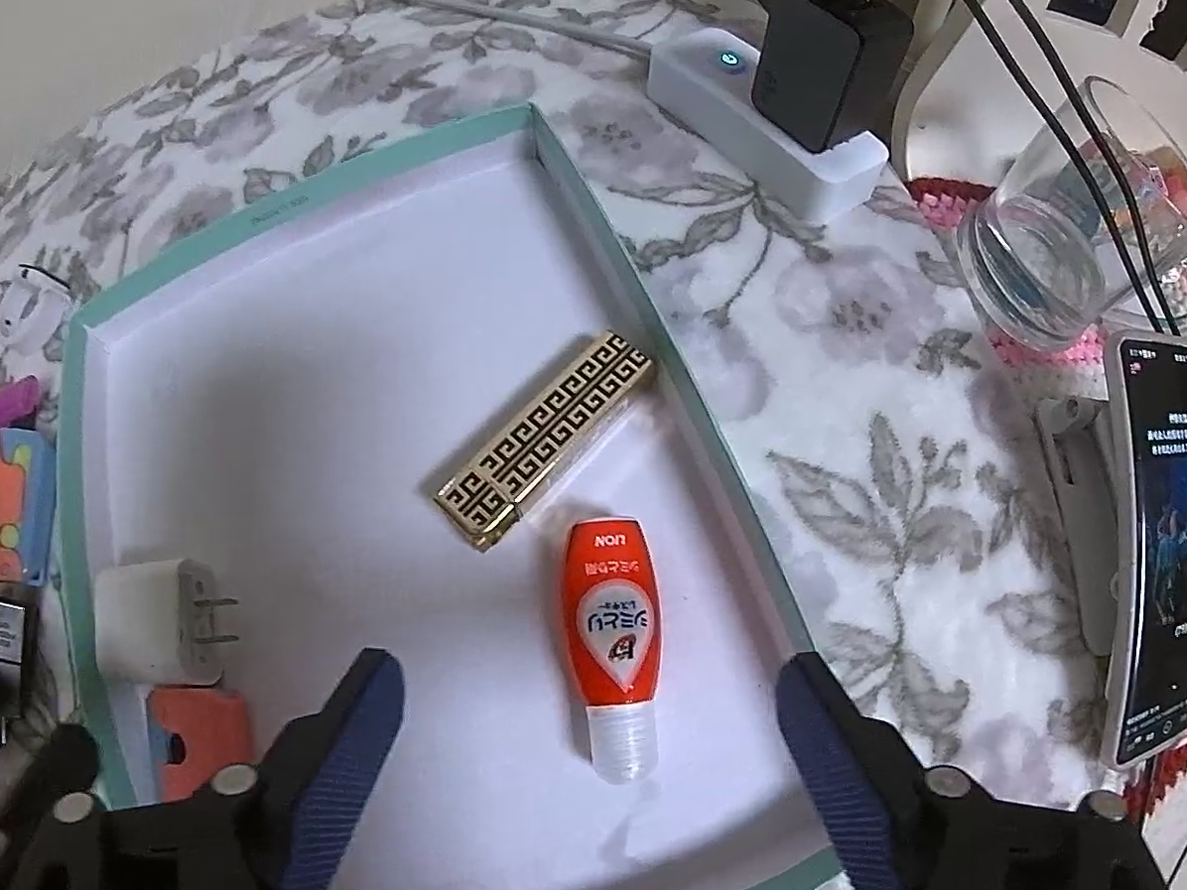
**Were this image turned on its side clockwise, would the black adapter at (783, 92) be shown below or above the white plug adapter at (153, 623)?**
Below

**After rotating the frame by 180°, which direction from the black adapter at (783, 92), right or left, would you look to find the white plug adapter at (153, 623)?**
Right

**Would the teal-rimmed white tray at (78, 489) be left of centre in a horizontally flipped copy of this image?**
No

